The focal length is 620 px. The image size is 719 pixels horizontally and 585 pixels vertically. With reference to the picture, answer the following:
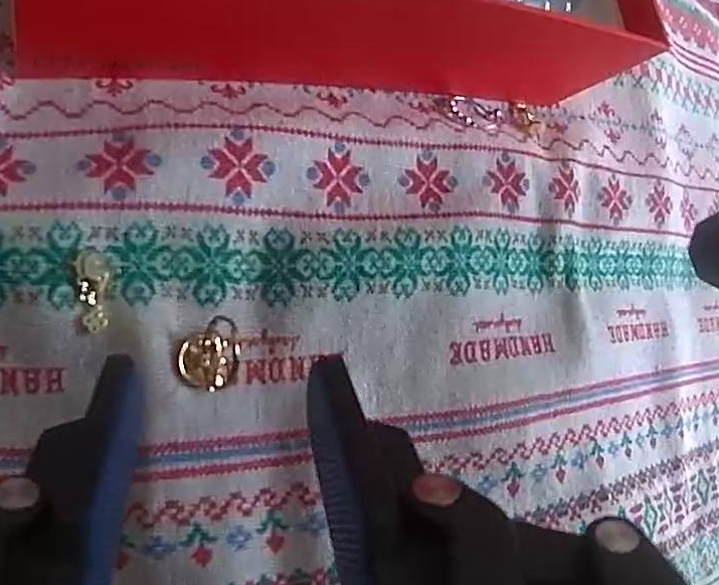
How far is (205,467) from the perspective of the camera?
0.444ft

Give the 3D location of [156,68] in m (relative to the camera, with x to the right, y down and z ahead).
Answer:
(-0.049, -0.055, 0.139)

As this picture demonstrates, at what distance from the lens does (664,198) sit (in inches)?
9.15

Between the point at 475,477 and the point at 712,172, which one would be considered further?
the point at 712,172

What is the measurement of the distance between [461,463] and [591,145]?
12.4 centimetres

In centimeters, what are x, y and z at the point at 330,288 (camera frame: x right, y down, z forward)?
(-0.7, -0.1, 15.7)

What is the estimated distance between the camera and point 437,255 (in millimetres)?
172

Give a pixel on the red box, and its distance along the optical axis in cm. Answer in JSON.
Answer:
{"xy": [307, 30], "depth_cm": 13.3}

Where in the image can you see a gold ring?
(203, 359)

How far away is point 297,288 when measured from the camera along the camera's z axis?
0.153 meters

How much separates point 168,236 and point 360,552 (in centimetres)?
8.8

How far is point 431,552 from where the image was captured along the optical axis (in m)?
0.077

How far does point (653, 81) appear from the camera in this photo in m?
0.237

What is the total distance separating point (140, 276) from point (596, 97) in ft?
0.615

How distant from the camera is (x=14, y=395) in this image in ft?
0.386

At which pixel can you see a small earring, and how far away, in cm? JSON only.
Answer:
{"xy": [92, 289], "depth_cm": 12.8}

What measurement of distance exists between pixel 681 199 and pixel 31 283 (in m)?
0.249

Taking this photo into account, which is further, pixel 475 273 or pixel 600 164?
pixel 600 164

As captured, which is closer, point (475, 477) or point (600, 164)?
point (475, 477)

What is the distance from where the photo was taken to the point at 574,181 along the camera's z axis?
0.206 meters
